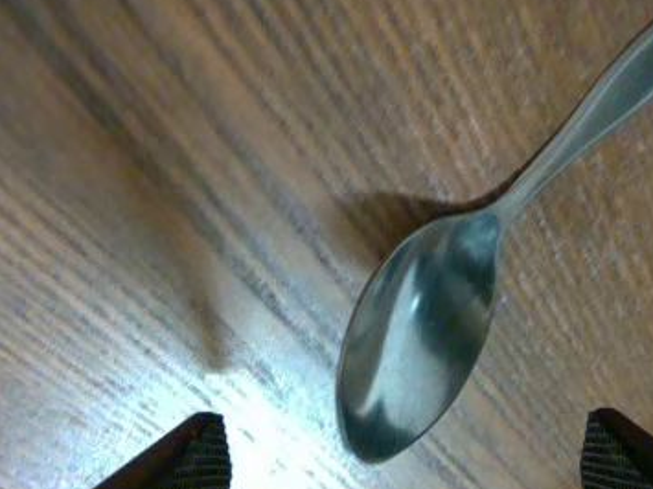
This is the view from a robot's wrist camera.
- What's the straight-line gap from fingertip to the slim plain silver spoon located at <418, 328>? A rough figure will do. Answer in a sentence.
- The distance from the fingertips to the slim plain silver spoon located at <418, 328> is 2 cm.
